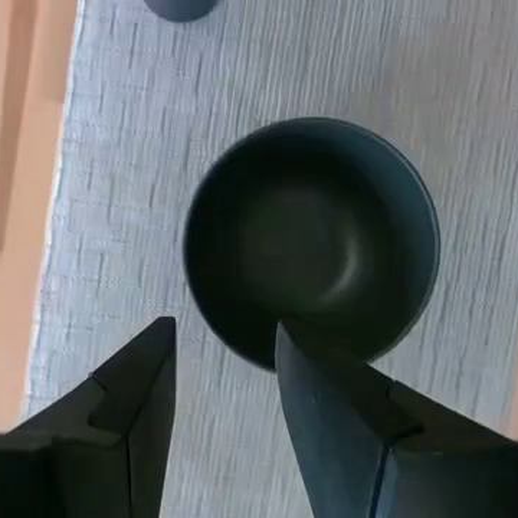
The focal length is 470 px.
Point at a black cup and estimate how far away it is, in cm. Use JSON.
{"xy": [312, 229], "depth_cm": 32.8}
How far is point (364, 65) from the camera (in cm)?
34.0
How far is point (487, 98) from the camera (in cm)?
34.4
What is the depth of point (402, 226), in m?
0.295
